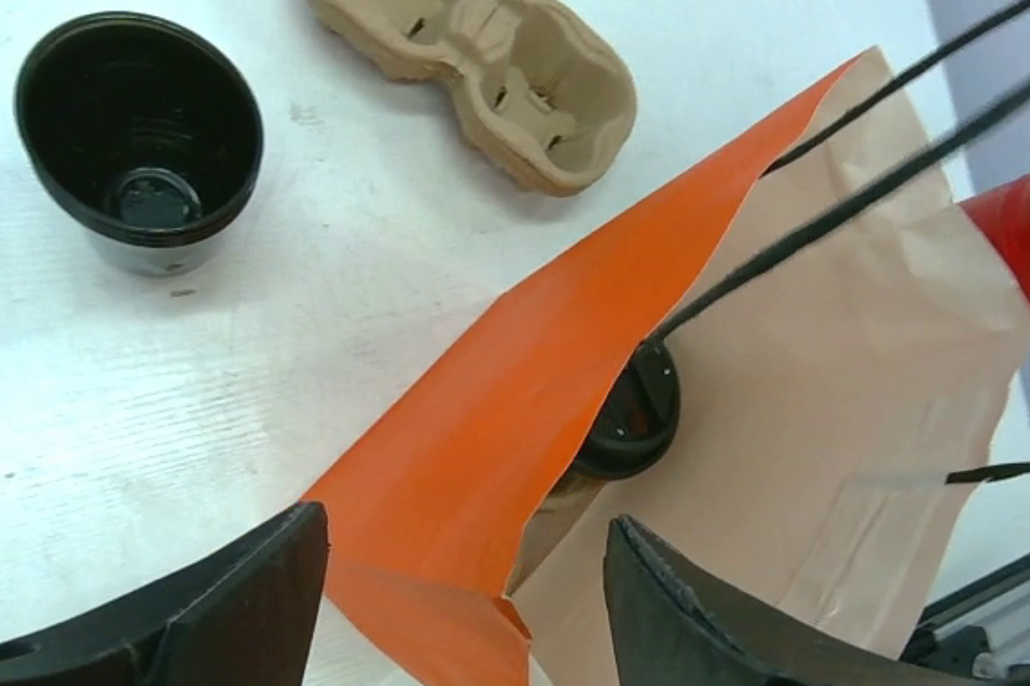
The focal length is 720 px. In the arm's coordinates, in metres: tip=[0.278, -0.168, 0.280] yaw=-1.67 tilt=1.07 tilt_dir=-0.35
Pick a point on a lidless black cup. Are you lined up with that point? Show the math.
Lidless black cup: pixel (138, 118)
Where the gripper would land if it went straight down: (287, 531)
Gap right in the picture ≈ -0.084 m
Gap up in the picture ≈ 0.190 m
Picture right, in the arm's axes = (cos(yaw), sin(yaw)) = (cos(-1.67), sin(-1.67)) = (-0.099, -0.995)
Picture up, in the arm's axes = (-sin(yaw), cos(yaw)) = (0.995, -0.099)
Move = gap right × picture right + gap up × picture up = -0.084 × (-0.099, -0.995) + 0.190 × (0.995, -0.099) = (0.197, 0.065) m
Target = tip + move = (0.278, -0.168) + (0.197, 0.065) = (0.475, -0.103) m
Distance to move = √(0.197² + 0.065²) = 0.207 m
Lined up (within 0.02 m)? 0.207 ≥ 0.02, so no
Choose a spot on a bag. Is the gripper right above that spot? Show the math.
Bag: pixel (842, 381)
Where the gripper would land if it went straight down: (287, 531)
Gap right in the picture ≈ 0.197 m
Gap up in the picture ≈ 0.063 m
Picture right, in the arm's axes = (cos(yaw), sin(yaw)) = (cos(-1.67), sin(-1.67)) = (-0.099, -0.995)
Picture up, in the arm's axes = (-sin(yaw), cos(yaw)) = (0.995, -0.099)
Move = gap right × picture right + gap up × picture up = 0.197 × (-0.099, -0.995) + 0.063 × (0.995, -0.099) = (0.043, -0.202) m
Target = tip + move = (0.278, -0.168) + (0.043, -0.202) = (0.321, -0.370) m
Distance to move = √(0.043² + (-0.202)²) = 0.207 m
Lined up (within 0.02 m)? 0.207 ≥ 0.02, so no
